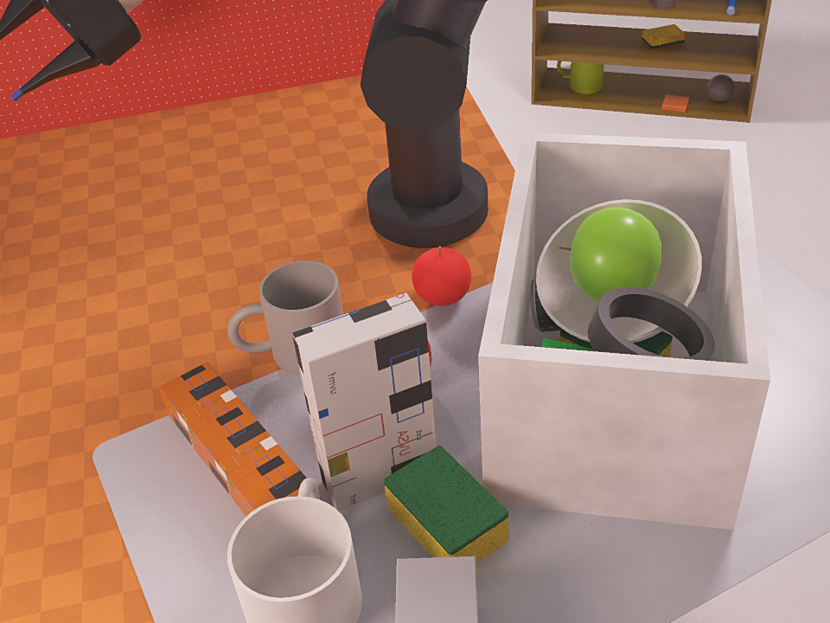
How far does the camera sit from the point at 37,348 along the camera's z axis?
3.299 feet

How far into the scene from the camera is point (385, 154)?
1.23 meters

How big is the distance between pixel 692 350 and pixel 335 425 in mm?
284

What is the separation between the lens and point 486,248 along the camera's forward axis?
1077 millimetres

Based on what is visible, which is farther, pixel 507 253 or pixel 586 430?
pixel 507 253

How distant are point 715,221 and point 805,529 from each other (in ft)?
0.99

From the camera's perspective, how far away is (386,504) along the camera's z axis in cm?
82.9

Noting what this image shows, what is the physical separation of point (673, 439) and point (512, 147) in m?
1.79

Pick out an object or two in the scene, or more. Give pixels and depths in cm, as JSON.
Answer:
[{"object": "sponge", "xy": [446, 507], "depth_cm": 77.6}]

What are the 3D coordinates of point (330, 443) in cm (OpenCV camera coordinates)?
(-6.6, 10.2, 77.2)

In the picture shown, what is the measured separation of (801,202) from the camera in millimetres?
2208

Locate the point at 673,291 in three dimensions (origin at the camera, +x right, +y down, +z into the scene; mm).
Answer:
(223, -17, 854)

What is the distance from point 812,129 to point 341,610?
2094mm

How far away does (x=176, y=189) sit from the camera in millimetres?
1204

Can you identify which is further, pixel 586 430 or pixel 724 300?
pixel 724 300

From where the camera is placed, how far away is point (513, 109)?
2585 millimetres

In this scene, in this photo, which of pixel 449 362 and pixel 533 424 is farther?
pixel 449 362

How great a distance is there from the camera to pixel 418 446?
82.1 centimetres
